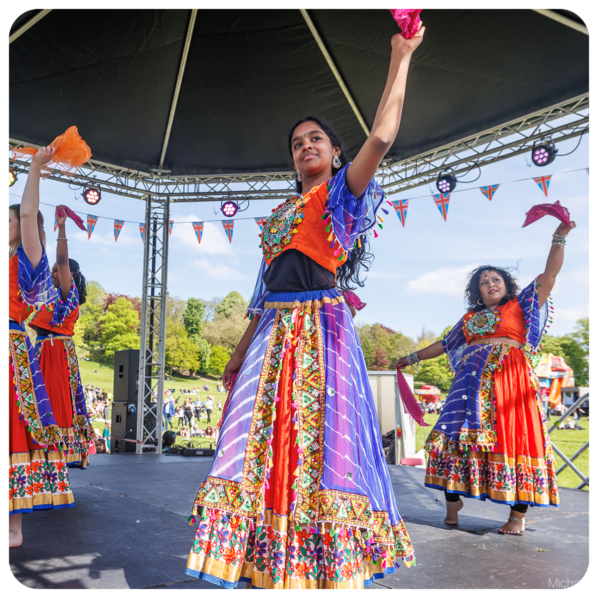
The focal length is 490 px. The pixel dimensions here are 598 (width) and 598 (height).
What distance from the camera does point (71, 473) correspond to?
195 inches

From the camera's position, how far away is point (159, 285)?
24.8 ft

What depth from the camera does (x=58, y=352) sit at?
159 inches

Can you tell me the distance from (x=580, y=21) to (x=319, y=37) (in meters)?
2.37

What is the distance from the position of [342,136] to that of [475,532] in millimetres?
5204

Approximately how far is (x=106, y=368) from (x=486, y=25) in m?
29.5

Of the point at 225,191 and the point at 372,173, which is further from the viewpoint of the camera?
the point at 225,191

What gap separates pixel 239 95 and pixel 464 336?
401 centimetres

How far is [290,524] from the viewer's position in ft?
4.60

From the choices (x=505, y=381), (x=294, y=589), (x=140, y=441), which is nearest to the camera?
(x=294, y=589)

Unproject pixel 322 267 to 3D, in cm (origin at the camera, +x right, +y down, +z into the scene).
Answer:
(8, -11, 169)

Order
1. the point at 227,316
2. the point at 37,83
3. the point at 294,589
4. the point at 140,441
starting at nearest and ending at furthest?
the point at 294,589 → the point at 37,83 → the point at 140,441 → the point at 227,316

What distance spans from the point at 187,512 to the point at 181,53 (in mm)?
4549

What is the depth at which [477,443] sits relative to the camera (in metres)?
3.07

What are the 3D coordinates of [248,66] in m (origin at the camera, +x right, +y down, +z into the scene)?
(-0.55, -2.56, 5.40)

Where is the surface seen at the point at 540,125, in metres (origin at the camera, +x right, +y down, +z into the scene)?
(2.77, -1.98, 5.61)

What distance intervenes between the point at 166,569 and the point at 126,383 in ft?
20.8

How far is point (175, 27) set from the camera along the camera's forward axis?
4.85 meters

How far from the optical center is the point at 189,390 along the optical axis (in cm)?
2841

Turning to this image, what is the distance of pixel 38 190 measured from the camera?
2105 millimetres

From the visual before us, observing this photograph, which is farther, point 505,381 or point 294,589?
point 505,381

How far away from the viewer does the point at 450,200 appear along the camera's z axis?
6.75m

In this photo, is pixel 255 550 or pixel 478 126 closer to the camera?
pixel 255 550
